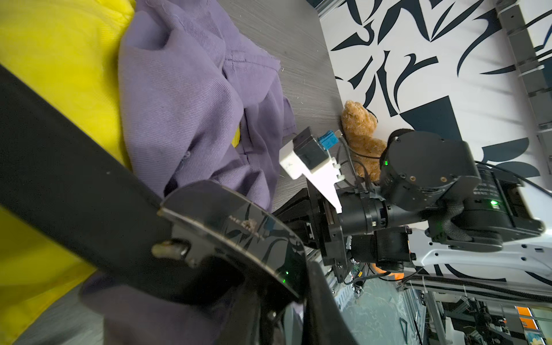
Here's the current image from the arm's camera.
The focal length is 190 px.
point [492, 60] z-depth: 53 cm
viewer distance to point [316, 81]: 61 cm
camera-to-point [393, 237] distance: 40 cm
measured depth of point [202, 78]: 17 cm
real distance point [202, 78] to point [265, 287]: 17 cm
range point [492, 60] to point [316, 81]: 47 cm
point [265, 287] depth estimate: 8 cm
estimated 3D distance, point [393, 237] to point [348, 118]: 36 cm
